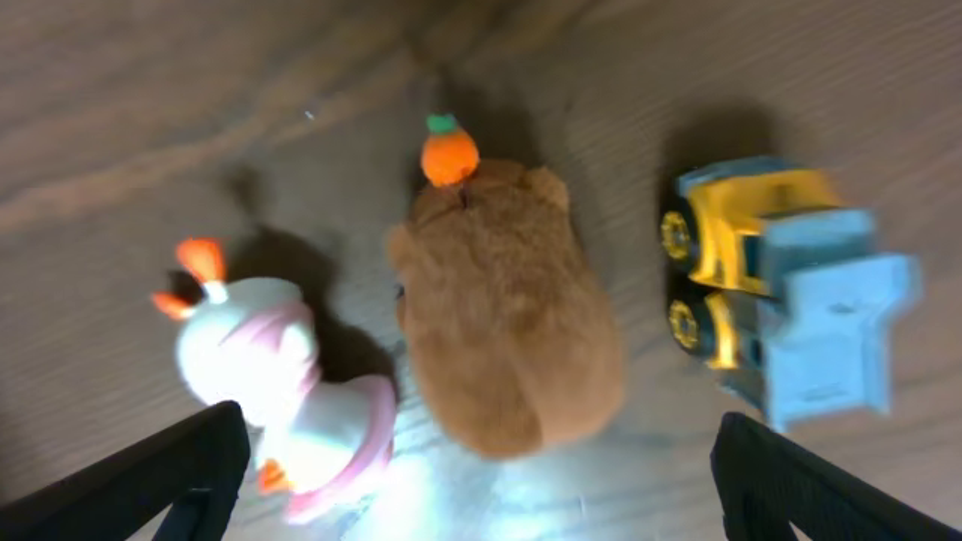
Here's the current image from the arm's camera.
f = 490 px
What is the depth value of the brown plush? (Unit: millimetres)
158
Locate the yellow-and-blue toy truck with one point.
<782, 301>
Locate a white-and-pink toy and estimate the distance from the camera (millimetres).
<278, 382>, 192 millimetres
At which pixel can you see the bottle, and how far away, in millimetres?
no bottle in this image
